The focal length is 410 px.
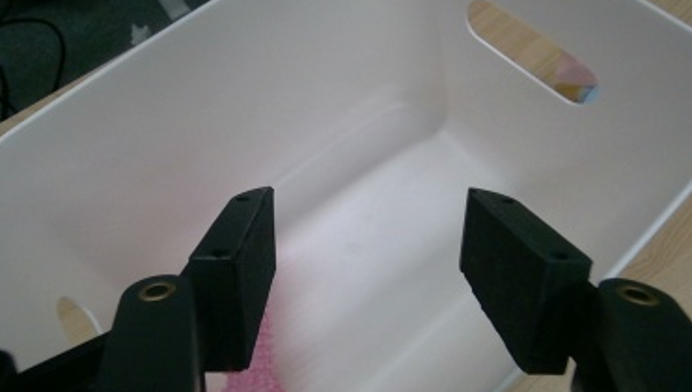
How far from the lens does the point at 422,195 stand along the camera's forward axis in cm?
28.9

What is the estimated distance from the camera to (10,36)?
1.30 metres

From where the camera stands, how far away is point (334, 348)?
252 millimetres

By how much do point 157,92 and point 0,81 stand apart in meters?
1.47

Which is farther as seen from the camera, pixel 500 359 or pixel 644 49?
pixel 500 359

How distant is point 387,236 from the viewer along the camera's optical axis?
27.9 centimetres

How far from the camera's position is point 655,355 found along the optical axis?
57mm

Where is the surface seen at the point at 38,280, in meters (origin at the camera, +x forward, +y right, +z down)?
(0.162, -0.128, 0.035)

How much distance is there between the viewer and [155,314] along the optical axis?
0.06 meters

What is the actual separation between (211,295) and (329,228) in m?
0.21

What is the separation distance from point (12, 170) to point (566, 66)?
0.37 m

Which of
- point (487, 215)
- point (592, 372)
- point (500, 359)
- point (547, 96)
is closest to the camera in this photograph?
point (592, 372)

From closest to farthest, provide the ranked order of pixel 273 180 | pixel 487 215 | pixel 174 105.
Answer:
pixel 487 215
pixel 174 105
pixel 273 180

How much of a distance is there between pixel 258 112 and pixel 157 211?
0.279 feet

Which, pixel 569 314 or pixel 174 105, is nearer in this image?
pixel 569 314

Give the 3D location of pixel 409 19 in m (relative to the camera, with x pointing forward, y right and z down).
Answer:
(0.254, 0.039, -0.110)

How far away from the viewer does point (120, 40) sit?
1.27 m

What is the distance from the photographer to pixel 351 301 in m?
0.26

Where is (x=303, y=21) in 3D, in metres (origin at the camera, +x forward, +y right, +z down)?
(0.218, -0.023, -0.094)

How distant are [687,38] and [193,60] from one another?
0.20 meters

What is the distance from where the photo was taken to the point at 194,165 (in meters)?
0.24

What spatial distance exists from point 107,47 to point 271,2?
1.34 m

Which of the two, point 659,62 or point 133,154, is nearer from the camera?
point 659,62
